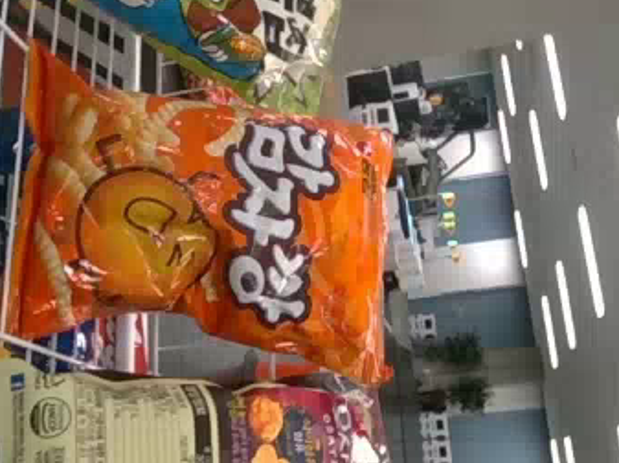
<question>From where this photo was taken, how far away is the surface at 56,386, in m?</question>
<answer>Approximately 0.305 m</answer>
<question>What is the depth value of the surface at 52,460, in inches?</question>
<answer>Approximately 11.4 in</answer>
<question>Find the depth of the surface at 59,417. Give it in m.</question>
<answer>Approximately 0.298 m</answer>
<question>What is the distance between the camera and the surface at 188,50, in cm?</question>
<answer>Approximately 44.9 cm</answer>
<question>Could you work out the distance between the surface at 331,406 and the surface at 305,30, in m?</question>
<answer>Approximately 0.254 m</answer>
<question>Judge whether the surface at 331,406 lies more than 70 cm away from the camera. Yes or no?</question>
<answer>No</answer>
